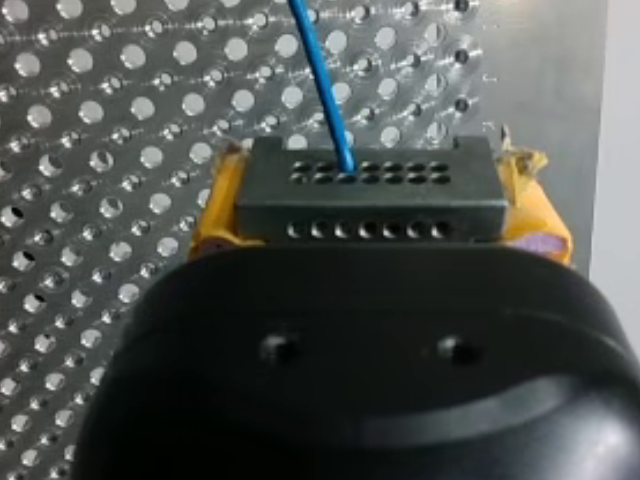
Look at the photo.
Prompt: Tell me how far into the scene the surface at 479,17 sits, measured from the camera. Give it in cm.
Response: about 27.9 cm

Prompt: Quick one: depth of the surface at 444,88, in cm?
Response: about 28.9 cm

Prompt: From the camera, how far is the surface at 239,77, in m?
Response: about 0.281 m

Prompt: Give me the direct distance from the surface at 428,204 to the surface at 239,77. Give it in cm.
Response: about 19.0 cm

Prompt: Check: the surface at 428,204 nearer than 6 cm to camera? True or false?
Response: false

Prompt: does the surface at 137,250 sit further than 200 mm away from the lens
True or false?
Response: true

